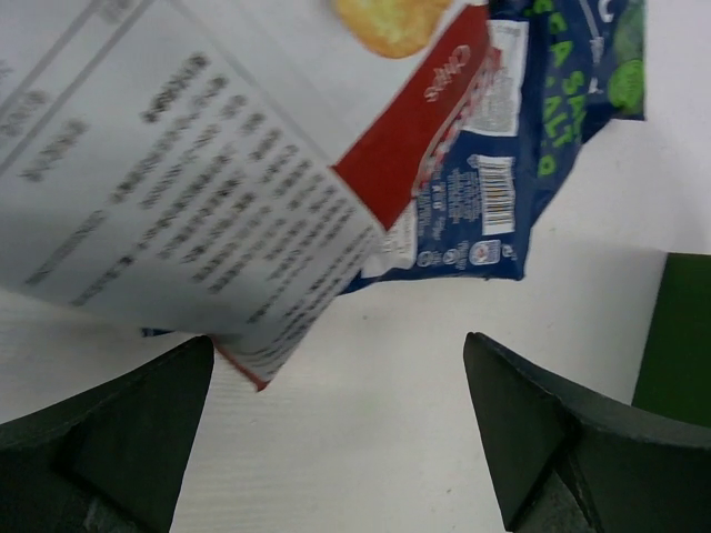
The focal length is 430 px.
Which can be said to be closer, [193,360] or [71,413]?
[71,413]

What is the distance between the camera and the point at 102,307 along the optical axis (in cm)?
11.5

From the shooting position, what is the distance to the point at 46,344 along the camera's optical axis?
0.491ft

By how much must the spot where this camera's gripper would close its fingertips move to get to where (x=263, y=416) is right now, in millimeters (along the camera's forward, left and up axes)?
(52, 38, -44)

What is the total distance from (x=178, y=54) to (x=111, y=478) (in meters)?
0.087

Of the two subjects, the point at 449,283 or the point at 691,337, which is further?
the point at 691,337

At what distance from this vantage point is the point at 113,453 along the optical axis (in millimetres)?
87

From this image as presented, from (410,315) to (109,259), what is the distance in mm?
163

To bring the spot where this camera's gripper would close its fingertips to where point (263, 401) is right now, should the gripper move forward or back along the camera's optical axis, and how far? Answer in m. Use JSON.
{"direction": "forward", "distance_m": 0.051}

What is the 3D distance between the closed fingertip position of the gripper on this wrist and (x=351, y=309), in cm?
6.9

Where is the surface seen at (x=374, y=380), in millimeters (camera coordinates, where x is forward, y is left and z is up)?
(233, -7, -59)

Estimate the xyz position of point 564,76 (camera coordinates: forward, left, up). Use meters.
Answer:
(0.225, -0.106, 0.102)

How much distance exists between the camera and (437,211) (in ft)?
0.662

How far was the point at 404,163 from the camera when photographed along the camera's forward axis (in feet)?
0.443

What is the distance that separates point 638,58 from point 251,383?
11.40 inches

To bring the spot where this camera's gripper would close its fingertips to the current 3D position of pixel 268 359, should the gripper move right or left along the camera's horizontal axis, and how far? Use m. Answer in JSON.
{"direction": "left", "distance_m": 0.025}

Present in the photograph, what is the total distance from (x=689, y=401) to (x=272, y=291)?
0.399 m

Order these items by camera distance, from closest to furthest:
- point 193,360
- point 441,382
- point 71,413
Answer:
point 71,413, point 193,360, point 441,382

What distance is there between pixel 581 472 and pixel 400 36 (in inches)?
4.14

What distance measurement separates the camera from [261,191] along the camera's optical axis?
0.110 m

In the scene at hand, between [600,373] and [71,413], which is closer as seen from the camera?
[71,413]

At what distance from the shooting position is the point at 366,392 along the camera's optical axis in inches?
9.09

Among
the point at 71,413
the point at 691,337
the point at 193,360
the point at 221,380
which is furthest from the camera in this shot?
the point at 691,337

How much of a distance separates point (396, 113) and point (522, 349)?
22.8 cm

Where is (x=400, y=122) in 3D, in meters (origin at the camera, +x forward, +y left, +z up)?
(0.124, -0.011, 0.042)

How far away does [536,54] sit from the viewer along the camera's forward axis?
0.719 ft

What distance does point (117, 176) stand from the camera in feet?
0.309
